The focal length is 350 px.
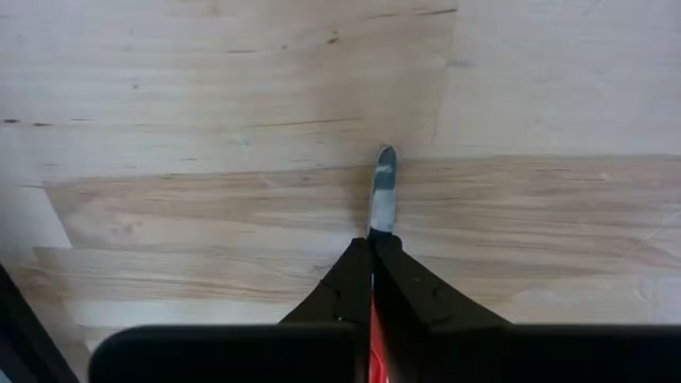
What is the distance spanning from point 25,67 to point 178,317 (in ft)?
0.337

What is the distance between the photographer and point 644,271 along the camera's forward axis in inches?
4.80

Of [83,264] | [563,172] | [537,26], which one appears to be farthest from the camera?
[83,264]

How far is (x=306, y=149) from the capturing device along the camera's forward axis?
10.1 centimetres

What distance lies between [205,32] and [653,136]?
4.84 inches

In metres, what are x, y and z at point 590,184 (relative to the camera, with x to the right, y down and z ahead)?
(0.075, -0.003, 0.104)

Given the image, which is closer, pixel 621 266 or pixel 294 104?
pixel 294 104

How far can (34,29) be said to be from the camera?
85 mm

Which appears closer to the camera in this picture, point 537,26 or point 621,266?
point 537,26

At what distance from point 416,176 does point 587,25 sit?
55 millimetres

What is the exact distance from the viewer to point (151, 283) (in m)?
0.135

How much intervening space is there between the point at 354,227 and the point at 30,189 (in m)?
0.107

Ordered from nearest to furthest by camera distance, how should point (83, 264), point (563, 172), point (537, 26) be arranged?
point (537, 26) → point (563, 172) → point (83, 264)

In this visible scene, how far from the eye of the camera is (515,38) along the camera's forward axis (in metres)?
0.083

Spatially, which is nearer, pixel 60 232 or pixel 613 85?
pixel 613 85

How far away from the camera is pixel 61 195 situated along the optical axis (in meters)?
0.113

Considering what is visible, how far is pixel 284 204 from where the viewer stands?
0.111m

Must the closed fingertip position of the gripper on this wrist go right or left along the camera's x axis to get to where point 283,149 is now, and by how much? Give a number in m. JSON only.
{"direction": "left", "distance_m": 0.027}

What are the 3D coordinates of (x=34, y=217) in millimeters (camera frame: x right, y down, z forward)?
(-107, 8, 118)

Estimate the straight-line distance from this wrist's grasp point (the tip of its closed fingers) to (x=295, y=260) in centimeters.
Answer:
3.1

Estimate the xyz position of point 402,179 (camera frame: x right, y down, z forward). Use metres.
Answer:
(0.018, -0.005, 0.105)

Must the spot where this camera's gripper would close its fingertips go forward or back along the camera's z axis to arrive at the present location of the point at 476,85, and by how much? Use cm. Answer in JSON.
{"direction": "back", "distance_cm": 2.1}

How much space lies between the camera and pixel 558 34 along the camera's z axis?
3.21 inches

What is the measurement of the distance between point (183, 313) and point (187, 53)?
0.106 m

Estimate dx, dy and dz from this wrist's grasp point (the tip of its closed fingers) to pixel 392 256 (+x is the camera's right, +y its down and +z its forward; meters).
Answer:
(0.003, -0.003, -0.021)

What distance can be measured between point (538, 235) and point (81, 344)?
20.0cm

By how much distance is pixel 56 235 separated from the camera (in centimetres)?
12.2
